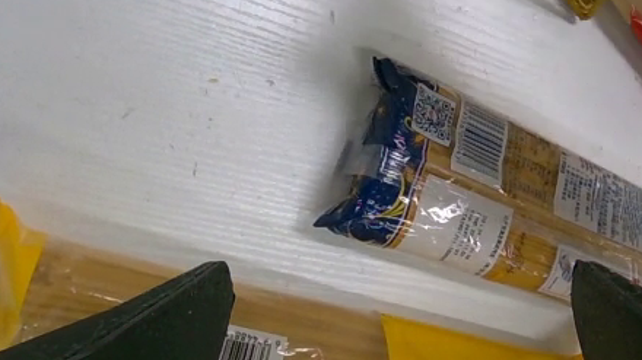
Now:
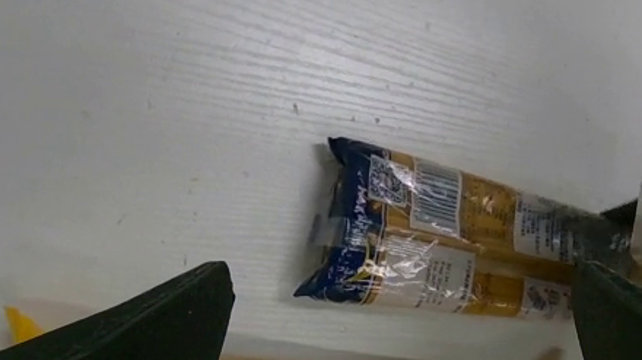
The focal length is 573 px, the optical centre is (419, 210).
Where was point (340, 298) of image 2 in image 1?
[364, 235]
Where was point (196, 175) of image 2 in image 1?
[215, 76]
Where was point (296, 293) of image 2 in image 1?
[317, 223]
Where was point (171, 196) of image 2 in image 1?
[185, 95]
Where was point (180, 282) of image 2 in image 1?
on the gripper
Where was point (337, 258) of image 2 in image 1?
[369, 190]
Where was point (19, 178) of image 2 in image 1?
[12, 50]
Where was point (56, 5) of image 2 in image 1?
out of view
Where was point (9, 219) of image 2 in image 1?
out of view
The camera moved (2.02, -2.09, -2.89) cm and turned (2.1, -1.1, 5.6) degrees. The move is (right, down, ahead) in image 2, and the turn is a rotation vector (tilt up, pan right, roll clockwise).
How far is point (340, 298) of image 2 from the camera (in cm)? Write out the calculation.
Match in image 1: (364, 235)
Lens distortion: small
With the camera's turn undone = (364, 235) rotated by (-2.1, 1.1, -5.6) degrees = (379, 261)
Shift in x = 379 - 340 = 39 px
Pixels from centre = 379 - 419 = -40 px
Depth = (focal length * move right - pixels from centre * move ahead) / shift = (573 * 2.02 - (-40) * (-2.89)) / 39 = (1157.46 - 115.6) / 39 = 1041.86 / 39 = 26.7 cm
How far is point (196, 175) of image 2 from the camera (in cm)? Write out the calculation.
Match in image 1: (215, 76)
Lens distortion: small
With the camera's turn undone = (215, 76) rotated by (-2.1, 1.1, -5.6) degrees = (218, 118)
Shift in y = 118 - 175 = -57 px
Pixels from centre = 118 - 210 = -92 px
Depth = (focal length * move down - pixels from centre * move ahead) / shift = (573 * (-2.09) - (-92) * (-2.89)) / (-57) = (-1197.57 - 265.88) / (-57) = -1463.45 / (-57) = 25.7 cm
